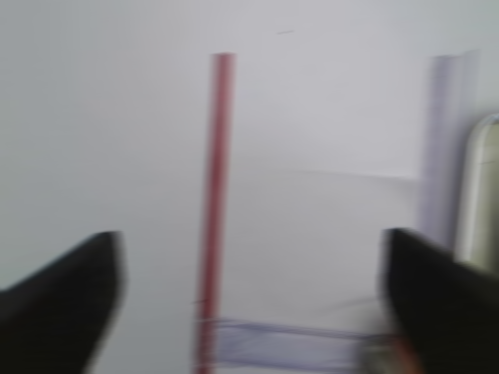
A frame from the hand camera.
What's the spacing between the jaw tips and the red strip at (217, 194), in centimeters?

18.3 cm

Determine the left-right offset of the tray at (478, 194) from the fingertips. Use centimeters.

17.3 cm right

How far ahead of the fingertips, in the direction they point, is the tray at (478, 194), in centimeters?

16.1 cm

